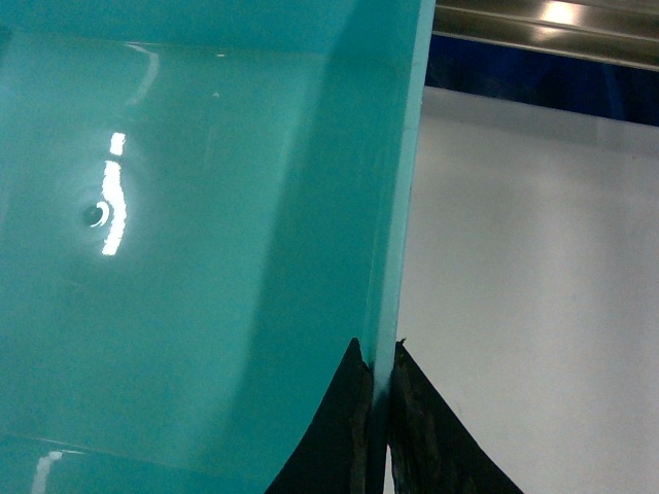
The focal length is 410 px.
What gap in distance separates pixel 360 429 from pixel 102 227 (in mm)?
194

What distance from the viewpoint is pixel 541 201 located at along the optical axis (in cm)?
30.6

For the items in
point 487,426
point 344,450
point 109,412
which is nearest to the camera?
point 344,450

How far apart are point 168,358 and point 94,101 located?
0.150 m

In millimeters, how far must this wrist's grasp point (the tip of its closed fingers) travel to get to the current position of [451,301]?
187

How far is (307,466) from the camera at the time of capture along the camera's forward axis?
0.205ft

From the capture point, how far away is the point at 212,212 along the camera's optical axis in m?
0.212

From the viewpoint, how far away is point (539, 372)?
260 mm

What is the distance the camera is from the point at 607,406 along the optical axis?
0.833 feet

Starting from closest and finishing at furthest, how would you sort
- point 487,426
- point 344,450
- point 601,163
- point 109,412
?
point 344,450 → point 109,412 → point 487,426 → point 601,163

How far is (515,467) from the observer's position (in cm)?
23.8

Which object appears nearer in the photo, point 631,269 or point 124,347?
point 124,347

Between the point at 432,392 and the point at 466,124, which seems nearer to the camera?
the point at 432,392

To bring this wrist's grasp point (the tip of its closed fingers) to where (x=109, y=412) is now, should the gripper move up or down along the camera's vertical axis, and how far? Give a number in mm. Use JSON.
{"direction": "down", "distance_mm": 51}

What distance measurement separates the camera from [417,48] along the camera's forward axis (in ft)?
0.376

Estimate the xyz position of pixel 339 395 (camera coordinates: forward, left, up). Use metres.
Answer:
(0.077, 0.000, -0.026)

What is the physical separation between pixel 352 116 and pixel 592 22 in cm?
19.4

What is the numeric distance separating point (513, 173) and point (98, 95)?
0.281m

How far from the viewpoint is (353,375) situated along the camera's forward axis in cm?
8.2

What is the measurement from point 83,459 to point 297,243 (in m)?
0.139

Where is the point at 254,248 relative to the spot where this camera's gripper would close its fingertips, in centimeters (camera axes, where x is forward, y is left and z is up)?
(10.5, 5.0, 2.6)

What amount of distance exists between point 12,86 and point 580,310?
0.376 metres

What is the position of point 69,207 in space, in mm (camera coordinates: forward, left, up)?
(216, 141, 25)

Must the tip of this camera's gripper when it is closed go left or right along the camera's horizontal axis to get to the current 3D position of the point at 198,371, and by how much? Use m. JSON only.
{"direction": "left", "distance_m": 0.075}

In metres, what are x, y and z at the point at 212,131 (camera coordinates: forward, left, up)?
(0.222, 0.067, 0.067)

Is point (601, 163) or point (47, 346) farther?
point (601, 163)

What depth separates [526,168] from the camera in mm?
315
